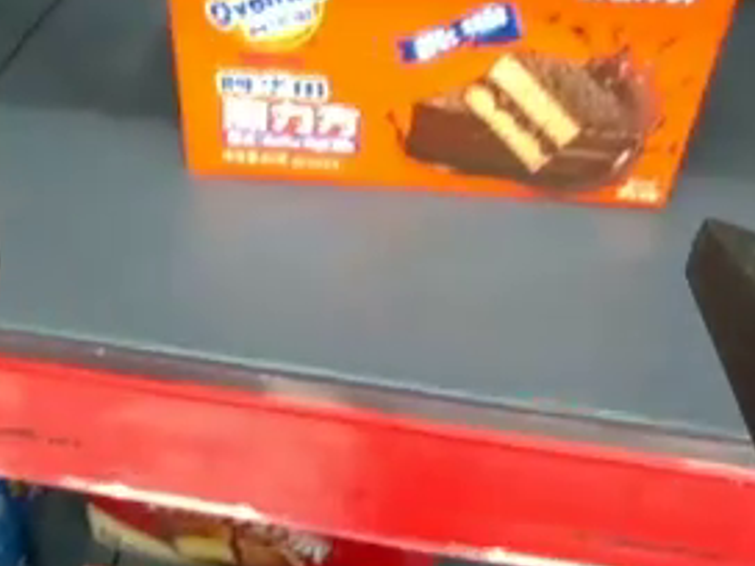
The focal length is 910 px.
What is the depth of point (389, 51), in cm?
31.6
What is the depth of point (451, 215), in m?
0.338
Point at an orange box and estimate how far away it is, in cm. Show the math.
Location: (445, 31)
Opposite edges: (174, 24), (717, 46)
Size in pixels = sqrt((717 - 174)**2 + (46 - 24)**2) = 543 px
Physical size ~ 18.5 cm
Depth = focal length * physical size / size in pixels = 910 * 18.5 / 543 = 31.0 cm
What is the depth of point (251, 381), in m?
0.272
